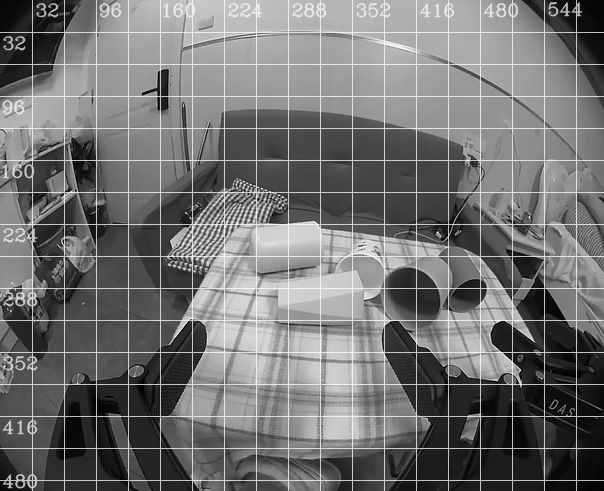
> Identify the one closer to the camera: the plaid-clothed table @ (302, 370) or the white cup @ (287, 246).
the plaid-clothed table
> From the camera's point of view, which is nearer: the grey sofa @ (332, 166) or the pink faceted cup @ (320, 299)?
the pink faceted cup
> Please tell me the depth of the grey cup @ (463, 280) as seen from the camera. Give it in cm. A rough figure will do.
about 27 centimetres
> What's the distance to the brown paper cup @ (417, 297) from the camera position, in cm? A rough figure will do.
about 32 centimetres
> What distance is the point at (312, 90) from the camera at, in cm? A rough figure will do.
about 85 centimetres
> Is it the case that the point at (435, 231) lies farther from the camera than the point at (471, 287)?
yes
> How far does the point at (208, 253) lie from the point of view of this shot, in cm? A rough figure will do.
about 69 centimetres
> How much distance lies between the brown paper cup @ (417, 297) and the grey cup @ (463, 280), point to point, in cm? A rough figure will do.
about 8 centimetres
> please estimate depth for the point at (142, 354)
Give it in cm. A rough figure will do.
about 70 centimetres
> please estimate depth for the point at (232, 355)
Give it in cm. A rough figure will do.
about 24 centimetres
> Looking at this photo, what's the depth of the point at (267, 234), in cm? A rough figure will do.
about 32 centimetres
